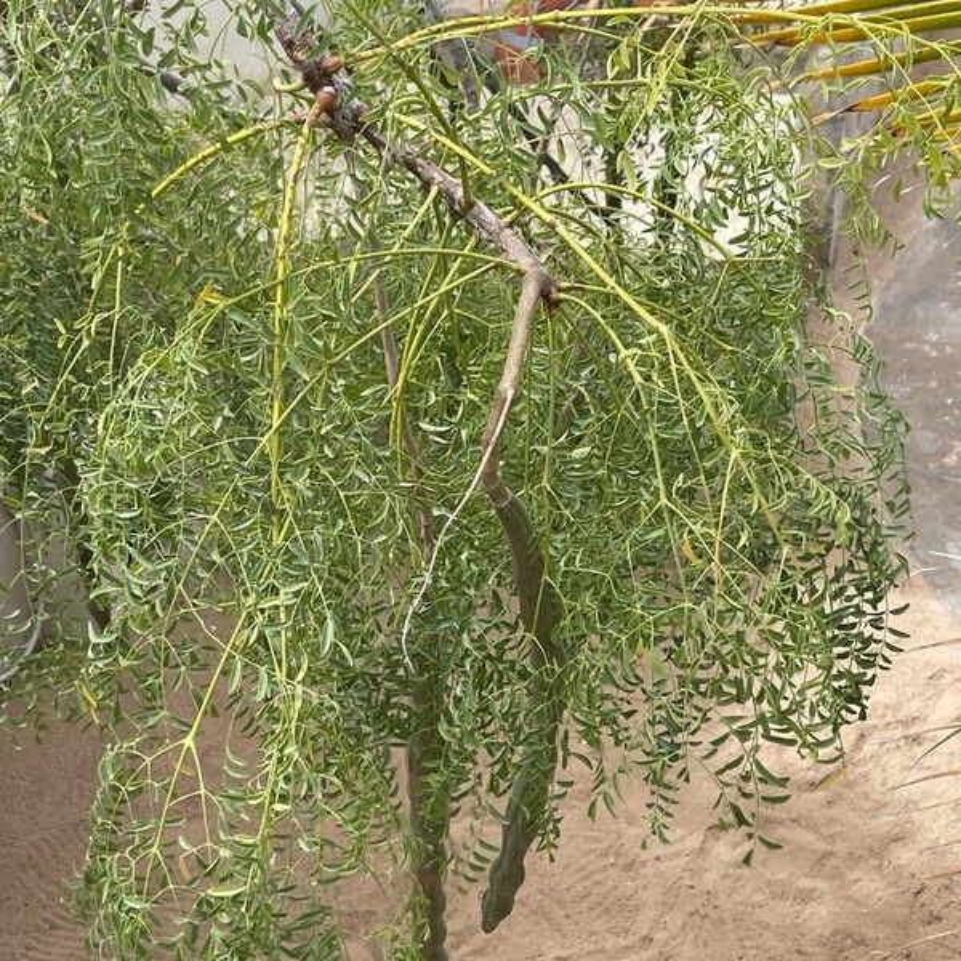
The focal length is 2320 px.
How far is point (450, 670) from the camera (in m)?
1.61
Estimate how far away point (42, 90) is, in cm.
159.4
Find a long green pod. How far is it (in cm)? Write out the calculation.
Pixel: (542, 713)
Edges: (490, 931), (522, 505)
Apparent span = sqrt((522 - 490)^2 + (931 - 505)^2) = 427 px
True span ≈ 30.0 cm
Depth = focal length * true span / apparent span = 2320 * 30.0 / 427 = 163.0 cm
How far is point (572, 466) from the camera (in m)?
1.62
